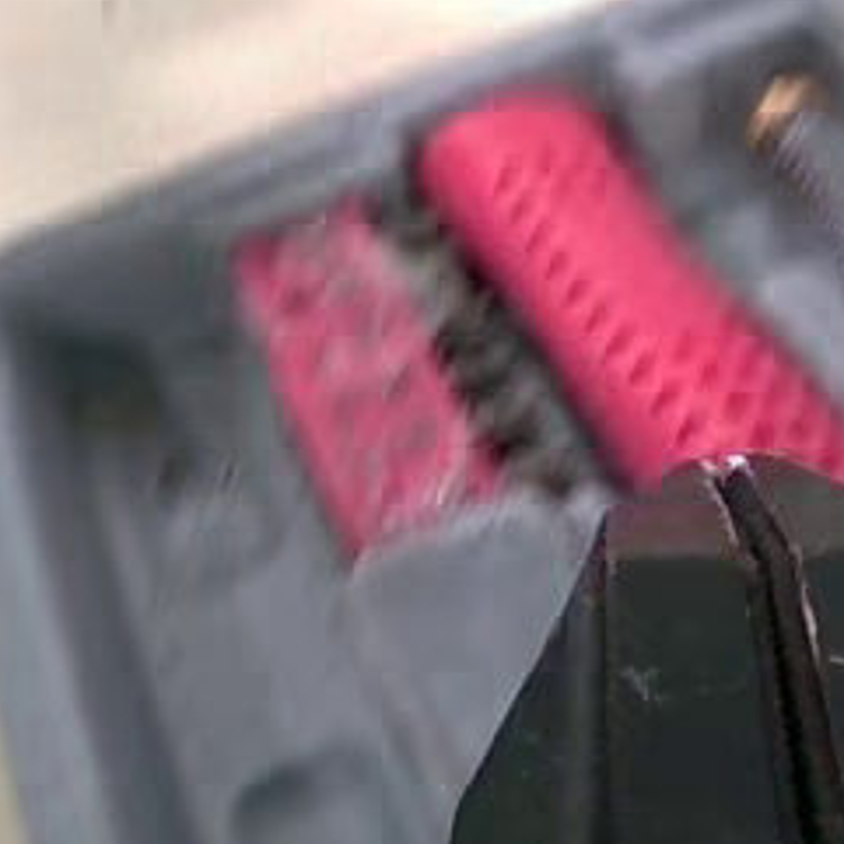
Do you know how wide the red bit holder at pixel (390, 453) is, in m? 0.017 m
